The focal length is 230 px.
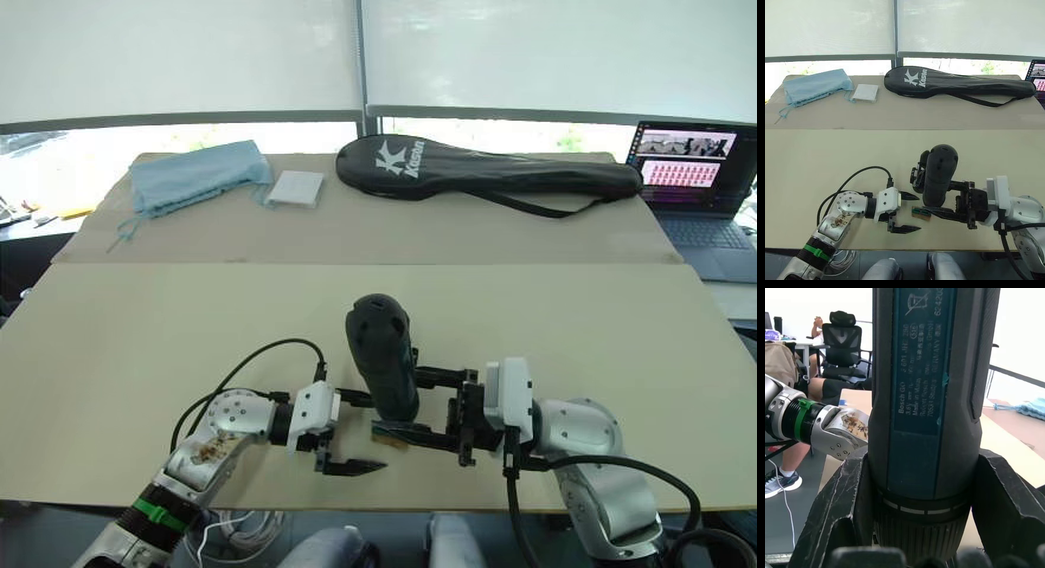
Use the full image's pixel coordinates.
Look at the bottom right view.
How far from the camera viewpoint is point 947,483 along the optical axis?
0.070 meters

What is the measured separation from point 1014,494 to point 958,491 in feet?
0.058

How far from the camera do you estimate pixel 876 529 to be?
87mm

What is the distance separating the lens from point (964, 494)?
0.076 metres

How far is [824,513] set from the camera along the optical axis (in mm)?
59

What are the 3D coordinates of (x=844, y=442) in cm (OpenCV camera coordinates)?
(-7.1, 1.8, 27.0)

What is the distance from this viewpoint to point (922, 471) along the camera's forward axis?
69mm

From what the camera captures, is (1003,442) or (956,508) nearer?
(956,508)

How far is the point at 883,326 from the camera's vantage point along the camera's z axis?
0.202 ft

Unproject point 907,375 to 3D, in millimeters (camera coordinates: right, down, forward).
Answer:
(1, -14, 62)

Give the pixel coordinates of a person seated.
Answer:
(828, 388)

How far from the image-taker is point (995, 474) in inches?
2.64

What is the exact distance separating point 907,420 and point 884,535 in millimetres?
46

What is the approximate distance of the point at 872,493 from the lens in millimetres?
80

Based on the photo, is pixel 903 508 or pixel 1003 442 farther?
pixel 1003 442

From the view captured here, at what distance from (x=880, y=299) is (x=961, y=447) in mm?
47

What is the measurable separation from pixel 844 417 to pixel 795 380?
1062 millimetres

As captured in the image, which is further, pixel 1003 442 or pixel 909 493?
pixel 1003 442
